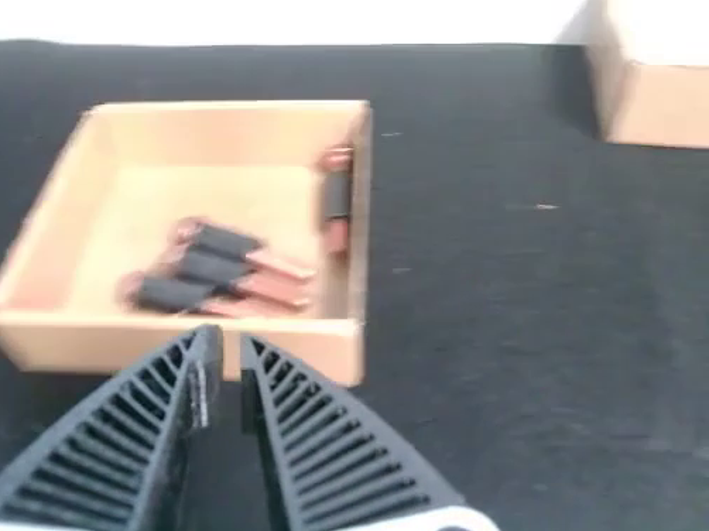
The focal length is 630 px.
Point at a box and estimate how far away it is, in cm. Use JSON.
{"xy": [139, 167], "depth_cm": 39.1}
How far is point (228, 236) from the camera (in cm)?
32.4
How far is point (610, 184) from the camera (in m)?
0.341
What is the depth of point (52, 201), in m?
0.328
